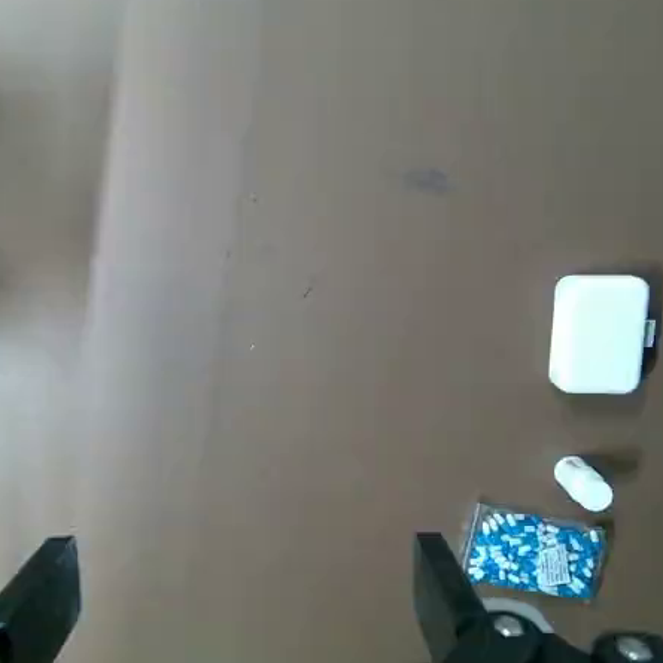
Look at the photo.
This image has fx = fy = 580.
**Question:** Give the 3D distance separating the small white box at (599,324) and the white vial at (580,480).
Options: 23.3 cm | 14.8 cm | 36.6 cm | 57.6 cm
**Answer:** 14.8 cm

**Question:** Work out how long the small white box is.
Options: 3.5 cm | 6.1 cm | 10.7 cm | 2.0 cm
**Answer:** 10.7 cm

**Question:** The white vial at (580,480) — depth?
Options: 36.0 cm | 53.7 cm
**Answer:** 53.7 cm

